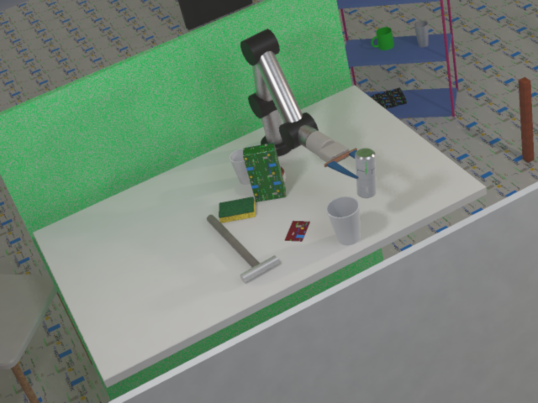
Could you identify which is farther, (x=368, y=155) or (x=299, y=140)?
(x=299, y=140)

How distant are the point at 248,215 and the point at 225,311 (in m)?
0.376

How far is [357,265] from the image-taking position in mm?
3706

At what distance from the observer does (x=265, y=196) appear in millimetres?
2792

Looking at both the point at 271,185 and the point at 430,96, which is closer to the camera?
the point at 271,185

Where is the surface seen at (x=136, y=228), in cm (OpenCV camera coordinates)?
(-39.9, 8.2, 282.8)

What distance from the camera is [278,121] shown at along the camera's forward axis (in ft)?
9.567

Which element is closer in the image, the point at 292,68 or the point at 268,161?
the point at 268,161

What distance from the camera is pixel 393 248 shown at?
3.891m

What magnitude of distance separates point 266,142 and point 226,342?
98.2 cm

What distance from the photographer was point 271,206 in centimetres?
277.4

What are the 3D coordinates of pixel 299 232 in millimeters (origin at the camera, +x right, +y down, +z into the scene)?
(87, 89, 2653)

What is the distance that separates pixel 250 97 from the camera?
113.03 inches

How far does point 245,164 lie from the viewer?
2.831 m

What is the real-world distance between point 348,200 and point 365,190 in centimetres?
6.3

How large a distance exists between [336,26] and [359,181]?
0.789 m

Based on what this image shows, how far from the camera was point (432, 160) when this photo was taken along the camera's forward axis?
9.133 ft
